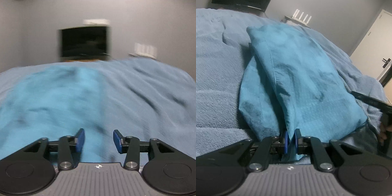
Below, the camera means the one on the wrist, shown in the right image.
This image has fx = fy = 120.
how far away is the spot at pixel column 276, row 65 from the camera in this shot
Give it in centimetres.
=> 19.1
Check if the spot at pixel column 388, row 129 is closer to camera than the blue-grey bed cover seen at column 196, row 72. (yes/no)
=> no
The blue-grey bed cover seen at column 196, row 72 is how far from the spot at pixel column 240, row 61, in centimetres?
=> 11.9
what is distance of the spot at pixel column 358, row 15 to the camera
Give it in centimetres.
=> 174.8
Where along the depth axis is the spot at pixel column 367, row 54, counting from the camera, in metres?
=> 2.191
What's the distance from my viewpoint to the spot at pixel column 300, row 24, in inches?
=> 62.0
